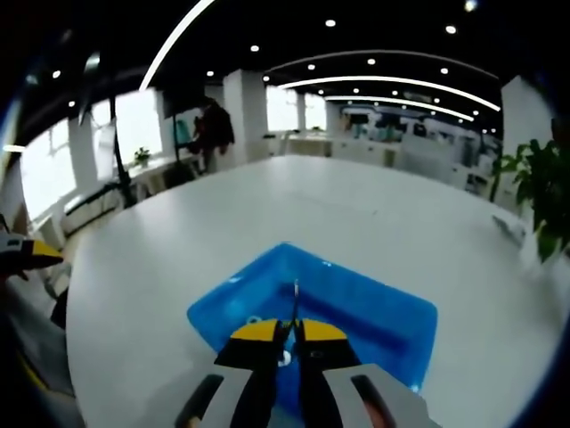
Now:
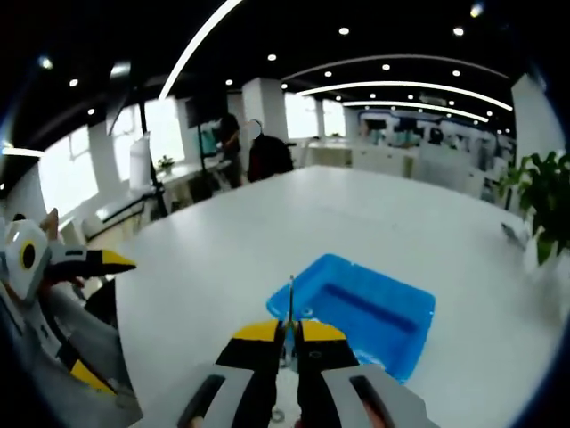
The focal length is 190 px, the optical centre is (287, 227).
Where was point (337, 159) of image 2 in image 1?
[316, 151]
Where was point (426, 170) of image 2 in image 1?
[408, 163]
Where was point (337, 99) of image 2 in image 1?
[320, 93]
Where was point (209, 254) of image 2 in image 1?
[160, 248]
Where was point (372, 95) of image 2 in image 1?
[356, 90]
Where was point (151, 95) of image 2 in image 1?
[131, 87]
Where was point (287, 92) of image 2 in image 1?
[268, 84]
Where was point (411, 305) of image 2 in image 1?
[406, 318]
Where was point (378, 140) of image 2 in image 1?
[360, 134]
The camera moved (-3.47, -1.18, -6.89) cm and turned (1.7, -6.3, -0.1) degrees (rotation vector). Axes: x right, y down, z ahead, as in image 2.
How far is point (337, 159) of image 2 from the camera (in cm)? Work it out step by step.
Match in image 1: (316, 151)
Lens distortion: too large to triangulate
Estimated depth: about 328.4 cm
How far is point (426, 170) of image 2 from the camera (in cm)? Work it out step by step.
Match in image 1: (408, 163)
Lens distortion: too large to triangulate
Estimated depth: about 114.2 cm
